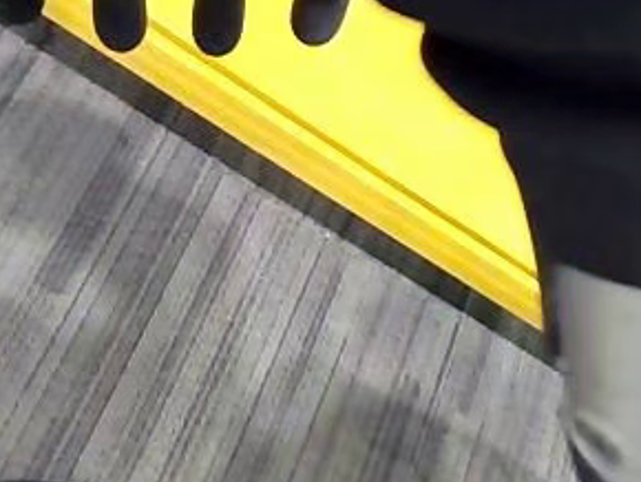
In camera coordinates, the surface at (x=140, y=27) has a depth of 174 millimetres.
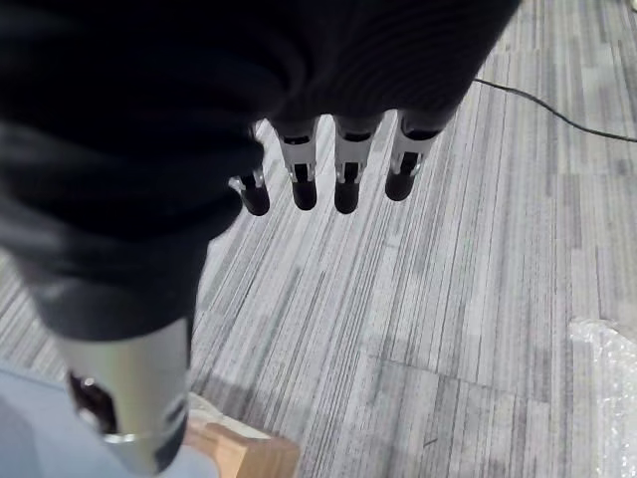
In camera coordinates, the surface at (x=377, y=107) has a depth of 92 millimetres.
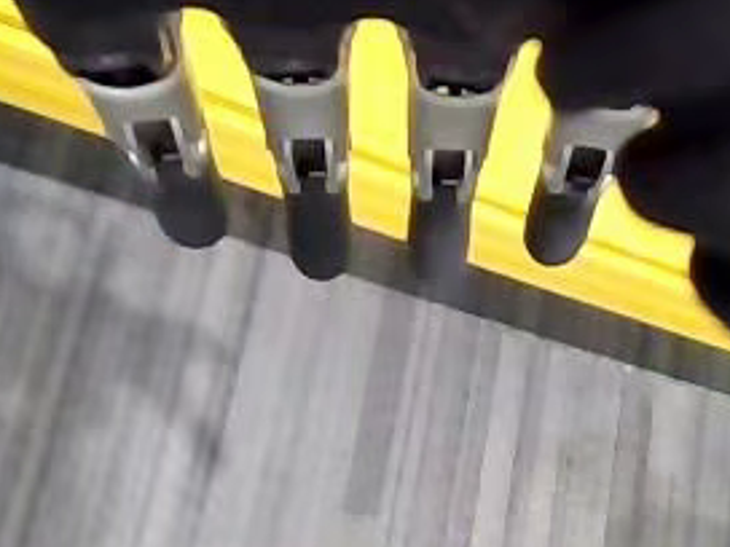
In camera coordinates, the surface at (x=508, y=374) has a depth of 728 millimetres.
